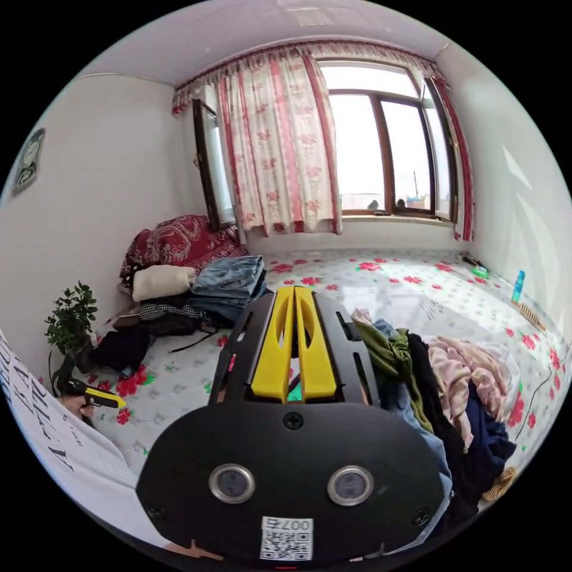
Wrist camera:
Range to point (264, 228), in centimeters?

Approx. 184.9 cm

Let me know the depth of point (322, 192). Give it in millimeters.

Approx. 1538 mm

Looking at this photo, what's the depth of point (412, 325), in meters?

Approx. 0.712 m

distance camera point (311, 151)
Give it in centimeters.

Approx. 132.5 cm

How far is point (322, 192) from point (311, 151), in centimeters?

Approx. 44.4 cm

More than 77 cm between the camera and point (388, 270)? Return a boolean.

True

